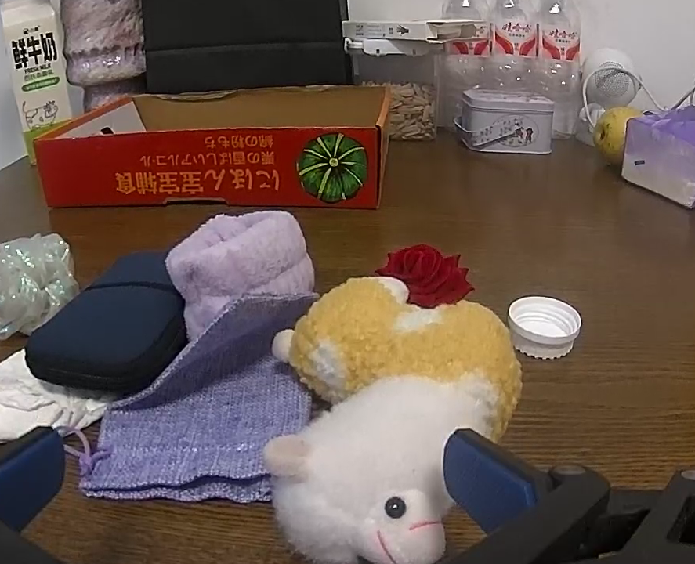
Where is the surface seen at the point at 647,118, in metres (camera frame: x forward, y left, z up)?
(0.529, -0.315, 0.166)

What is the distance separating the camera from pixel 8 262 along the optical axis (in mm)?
296

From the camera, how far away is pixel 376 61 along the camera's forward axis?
662mm

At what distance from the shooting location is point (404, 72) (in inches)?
26.24

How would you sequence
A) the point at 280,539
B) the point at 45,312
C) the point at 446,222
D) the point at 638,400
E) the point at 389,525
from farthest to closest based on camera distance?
the point at 446,222 > the point at 45,312 > the point at 638,400 > the point at 280,539 > the point at 389,525

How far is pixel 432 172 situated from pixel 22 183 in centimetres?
47.1

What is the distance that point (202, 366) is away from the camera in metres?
0.252

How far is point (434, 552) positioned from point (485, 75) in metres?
0.658

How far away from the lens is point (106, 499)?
0.670 ft

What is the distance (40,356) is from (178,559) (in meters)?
0.118

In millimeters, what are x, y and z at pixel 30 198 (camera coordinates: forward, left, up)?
(554, 336, 92)

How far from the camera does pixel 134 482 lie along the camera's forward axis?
0.678 feet

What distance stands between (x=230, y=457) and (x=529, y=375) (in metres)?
0.154

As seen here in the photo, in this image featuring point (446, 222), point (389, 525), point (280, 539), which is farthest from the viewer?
point (446, 222)

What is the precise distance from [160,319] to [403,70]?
1.656 feet

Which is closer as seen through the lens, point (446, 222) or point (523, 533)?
point (523, 533)

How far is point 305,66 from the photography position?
657 mm

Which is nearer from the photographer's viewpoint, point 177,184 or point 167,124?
point 177,184

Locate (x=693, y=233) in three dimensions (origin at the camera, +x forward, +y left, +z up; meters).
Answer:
(0.455, -0.313, 0.044)

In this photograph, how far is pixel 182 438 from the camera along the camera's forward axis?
232 millimetres

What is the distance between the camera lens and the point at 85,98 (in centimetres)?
71.0

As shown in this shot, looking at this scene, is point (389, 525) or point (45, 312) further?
point (45, 312)

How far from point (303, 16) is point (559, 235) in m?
0.393
